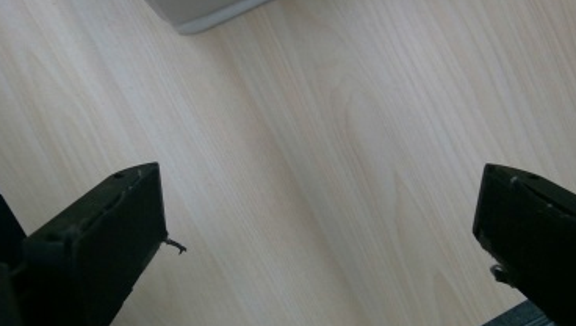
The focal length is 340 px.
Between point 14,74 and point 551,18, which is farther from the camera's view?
point 551,18

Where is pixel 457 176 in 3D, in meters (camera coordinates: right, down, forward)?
(0.133, 0.010, 0.266)

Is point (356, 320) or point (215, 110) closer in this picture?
point (215, 110)

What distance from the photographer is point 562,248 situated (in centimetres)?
6.7

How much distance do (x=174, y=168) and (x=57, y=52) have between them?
0.113 meters

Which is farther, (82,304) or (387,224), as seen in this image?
(387,224)

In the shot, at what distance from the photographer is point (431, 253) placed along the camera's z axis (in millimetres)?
270

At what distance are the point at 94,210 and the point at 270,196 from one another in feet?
0.624

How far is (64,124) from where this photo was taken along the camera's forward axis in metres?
0.239

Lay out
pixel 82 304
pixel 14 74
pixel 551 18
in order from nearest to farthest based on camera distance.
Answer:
pixel 82 304
pixel 14 74
pixel 551 18

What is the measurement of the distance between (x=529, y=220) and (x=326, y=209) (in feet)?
0.619

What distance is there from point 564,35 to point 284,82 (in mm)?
224

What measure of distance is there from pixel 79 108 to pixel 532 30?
34.5 centimetres

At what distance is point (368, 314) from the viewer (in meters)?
0.271

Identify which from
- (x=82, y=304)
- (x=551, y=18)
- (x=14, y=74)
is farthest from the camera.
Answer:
(x=551, y=18)

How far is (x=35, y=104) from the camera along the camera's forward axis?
23.6 cm

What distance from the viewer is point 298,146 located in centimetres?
25.4

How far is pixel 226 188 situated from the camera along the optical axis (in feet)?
0.829

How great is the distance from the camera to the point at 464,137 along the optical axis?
10.37 inches

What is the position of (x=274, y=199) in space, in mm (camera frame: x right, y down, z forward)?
(-10, 27, 256)

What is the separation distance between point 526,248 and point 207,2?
21.3 cm

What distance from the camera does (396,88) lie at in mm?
256

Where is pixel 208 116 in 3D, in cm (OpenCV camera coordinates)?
(-5.7, -3.4, 24.7)
